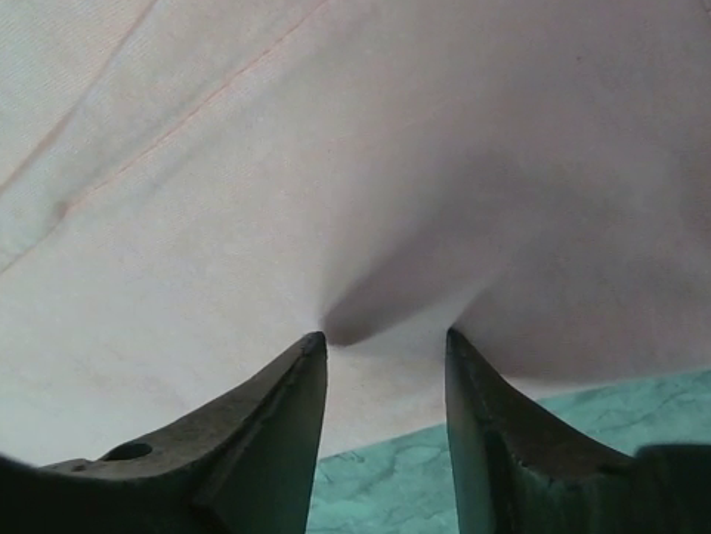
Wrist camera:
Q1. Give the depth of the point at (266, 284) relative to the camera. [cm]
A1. approx. 15.6 centimetres

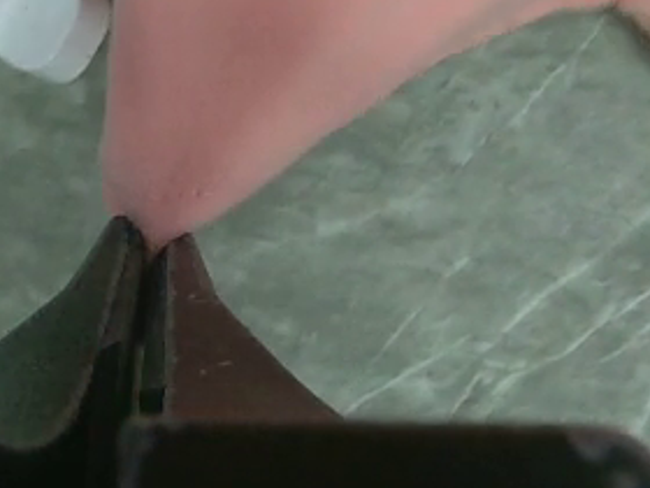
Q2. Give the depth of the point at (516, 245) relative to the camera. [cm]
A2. approx. 33.9 centimetres

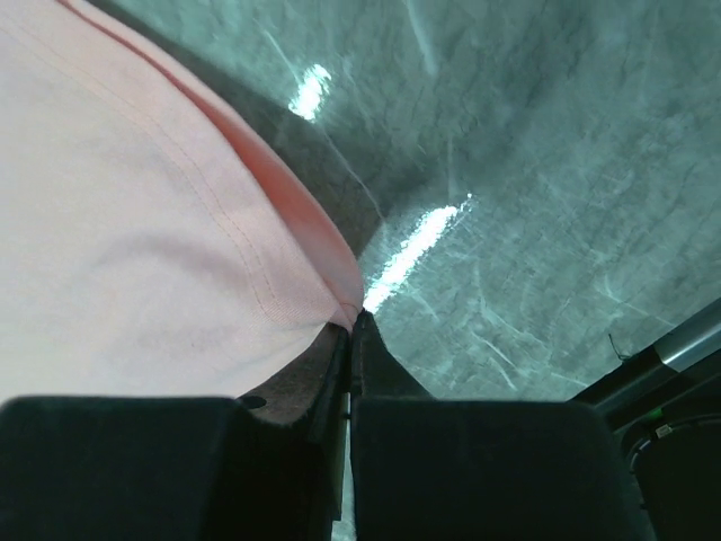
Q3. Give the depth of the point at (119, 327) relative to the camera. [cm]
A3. approx. 20.9 centimetres

